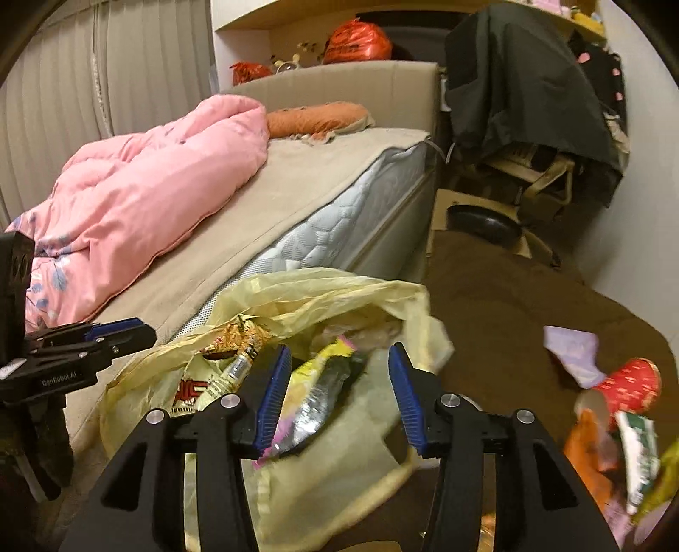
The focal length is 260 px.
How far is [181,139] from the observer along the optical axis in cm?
56.3

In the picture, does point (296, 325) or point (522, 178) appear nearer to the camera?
point (296, 325)

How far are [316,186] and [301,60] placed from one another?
1623 millimetres

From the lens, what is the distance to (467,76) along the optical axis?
604 millimetres

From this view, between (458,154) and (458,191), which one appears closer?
(458,154)

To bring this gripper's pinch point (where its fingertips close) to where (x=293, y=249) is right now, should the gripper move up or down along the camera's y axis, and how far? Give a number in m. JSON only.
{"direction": "up", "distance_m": 0.087}

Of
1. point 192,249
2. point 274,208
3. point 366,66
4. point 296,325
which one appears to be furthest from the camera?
point 366,66

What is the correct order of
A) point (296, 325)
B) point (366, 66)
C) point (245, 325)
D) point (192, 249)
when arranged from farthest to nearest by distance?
point (366, 66) → point (192, 249) → point (296, 325) → point (245, 325)

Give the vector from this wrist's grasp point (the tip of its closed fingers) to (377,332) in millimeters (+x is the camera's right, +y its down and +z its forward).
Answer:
(34, 8, 113)

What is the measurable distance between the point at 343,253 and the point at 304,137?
626mm

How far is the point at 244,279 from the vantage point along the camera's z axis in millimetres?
253

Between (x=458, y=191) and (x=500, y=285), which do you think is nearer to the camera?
(x=500, y=285)

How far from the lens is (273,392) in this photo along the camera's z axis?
0.276 feet

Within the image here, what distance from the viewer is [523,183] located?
754 millimetres

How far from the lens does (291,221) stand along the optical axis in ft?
1.285

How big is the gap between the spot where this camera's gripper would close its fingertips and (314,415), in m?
0.071

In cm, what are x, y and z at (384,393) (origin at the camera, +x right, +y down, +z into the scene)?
(2.9, 7.2, 16.2)

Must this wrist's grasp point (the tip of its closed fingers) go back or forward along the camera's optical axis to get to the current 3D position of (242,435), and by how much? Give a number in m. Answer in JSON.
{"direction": "back", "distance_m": 0.067}

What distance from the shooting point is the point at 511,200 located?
1033 mm

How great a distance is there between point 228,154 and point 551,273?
590 mm

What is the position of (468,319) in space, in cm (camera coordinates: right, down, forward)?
(12.3, 3.3, 23.0)

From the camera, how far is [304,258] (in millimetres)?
383

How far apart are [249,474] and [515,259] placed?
1.206ft

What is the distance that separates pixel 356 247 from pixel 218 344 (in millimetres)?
408

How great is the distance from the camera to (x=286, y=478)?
0.418 ft

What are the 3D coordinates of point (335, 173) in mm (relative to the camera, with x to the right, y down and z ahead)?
(-10, -241, 532)

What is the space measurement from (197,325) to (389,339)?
0.210 metres
